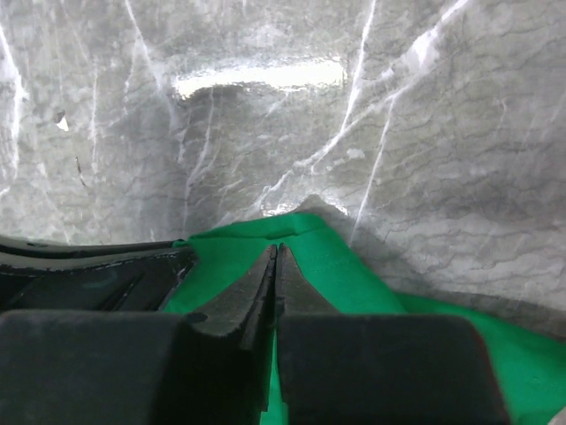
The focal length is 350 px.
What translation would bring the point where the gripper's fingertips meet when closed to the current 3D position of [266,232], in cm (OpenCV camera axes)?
(-0.9, -0.6, 5.8)

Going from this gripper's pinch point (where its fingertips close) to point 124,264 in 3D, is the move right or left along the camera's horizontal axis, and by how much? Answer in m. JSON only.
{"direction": "left", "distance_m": 0.081}

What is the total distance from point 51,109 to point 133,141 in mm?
71

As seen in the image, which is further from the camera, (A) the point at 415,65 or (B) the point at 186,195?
(B) the point at 186,195

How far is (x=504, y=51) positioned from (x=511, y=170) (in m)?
0.051

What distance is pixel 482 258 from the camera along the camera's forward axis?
0.176 meters

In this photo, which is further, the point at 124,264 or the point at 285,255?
the point at 124,264

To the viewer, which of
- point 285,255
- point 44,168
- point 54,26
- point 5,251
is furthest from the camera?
point 44,168

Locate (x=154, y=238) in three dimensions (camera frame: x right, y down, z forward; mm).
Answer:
(-97, 20, 247)

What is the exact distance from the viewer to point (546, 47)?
139 mm

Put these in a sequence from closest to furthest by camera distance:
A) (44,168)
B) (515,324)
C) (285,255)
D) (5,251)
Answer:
(285,255) → (5,251) → (515,324) → (44,168)

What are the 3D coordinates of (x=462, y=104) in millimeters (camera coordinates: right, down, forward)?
(78, -48, 156)

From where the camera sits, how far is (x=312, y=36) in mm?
167

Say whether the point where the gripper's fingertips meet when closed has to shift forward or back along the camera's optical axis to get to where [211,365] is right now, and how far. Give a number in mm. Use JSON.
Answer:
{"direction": "back", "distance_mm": 103}

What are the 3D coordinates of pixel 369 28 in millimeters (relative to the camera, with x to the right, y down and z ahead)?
(36, -83, 158)

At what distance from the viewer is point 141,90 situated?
209 millimetres

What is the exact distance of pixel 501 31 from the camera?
14.2cm

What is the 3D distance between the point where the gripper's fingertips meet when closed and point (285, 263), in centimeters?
3.1

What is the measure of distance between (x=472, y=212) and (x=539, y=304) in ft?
0.194

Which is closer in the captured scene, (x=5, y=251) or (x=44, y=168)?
(x=5, y=251)

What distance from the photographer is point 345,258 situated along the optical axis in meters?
0.186

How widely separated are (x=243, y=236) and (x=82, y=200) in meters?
0.137

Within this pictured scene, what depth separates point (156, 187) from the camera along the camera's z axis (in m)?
0.230

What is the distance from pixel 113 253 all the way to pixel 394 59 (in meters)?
0.173

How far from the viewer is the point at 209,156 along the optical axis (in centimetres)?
20.9

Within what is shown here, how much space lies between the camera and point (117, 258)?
0.596 ft

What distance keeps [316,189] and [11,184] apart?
25.6cm
